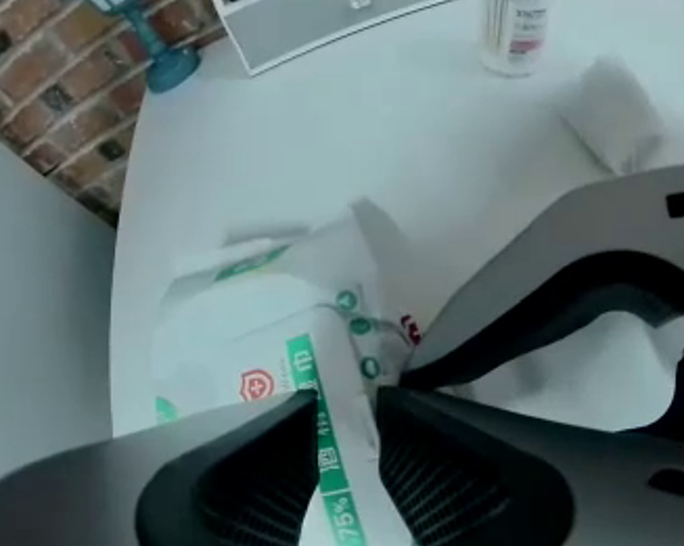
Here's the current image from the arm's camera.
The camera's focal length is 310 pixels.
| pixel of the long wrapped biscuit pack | Can't see any long wrapped biscuit pack. |
| the pack @ (241, 339) depth value (cm) | 12.6 |
| the surface at (469, 212) observed depth (cm) | 16.6 |
